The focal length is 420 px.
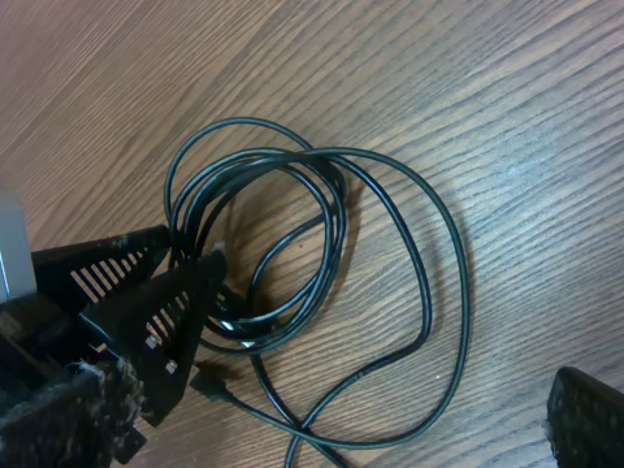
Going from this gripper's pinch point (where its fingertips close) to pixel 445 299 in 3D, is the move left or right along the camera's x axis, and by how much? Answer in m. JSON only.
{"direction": "right", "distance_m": 0.067}

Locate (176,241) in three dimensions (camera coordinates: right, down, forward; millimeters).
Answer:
(-84, 4, 270)

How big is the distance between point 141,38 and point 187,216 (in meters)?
0.19

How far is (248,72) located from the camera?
304 mm

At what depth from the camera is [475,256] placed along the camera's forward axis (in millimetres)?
222

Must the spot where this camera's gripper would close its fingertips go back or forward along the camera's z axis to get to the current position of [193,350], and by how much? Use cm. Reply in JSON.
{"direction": "forward", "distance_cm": 12.8}

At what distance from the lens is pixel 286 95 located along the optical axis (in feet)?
0.94

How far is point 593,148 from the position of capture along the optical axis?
19.6 centimetres

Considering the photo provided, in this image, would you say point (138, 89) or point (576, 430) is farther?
point (138, 89)

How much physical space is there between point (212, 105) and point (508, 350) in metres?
0.26

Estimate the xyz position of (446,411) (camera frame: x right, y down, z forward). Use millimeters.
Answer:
(74, 98, 226)

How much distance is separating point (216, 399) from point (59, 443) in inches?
9.58

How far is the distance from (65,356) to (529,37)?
271mm

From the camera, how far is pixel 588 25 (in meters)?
0.20

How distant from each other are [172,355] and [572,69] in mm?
248

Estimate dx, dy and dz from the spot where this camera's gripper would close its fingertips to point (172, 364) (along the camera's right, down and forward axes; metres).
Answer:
(-0.074, 0.028, 0.112)

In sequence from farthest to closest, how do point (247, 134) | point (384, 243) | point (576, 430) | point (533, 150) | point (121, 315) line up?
point (247, 134), point (384, 243), point (533, 150), point (121, 315), point (576, 430)

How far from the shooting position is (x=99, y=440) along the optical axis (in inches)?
3.33

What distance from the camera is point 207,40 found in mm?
324

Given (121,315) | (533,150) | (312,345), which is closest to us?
(121,315)

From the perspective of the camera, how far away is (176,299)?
229mm

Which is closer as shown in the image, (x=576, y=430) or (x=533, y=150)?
(x=576, y=430)

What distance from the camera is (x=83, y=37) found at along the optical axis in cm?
39.9

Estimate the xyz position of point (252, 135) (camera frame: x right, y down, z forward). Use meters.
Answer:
(-0.041, -0.069, 0.299)

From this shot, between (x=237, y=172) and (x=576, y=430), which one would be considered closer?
(x=576, y=430)

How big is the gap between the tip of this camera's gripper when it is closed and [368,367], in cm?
16.2

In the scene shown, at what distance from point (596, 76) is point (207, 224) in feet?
0.77
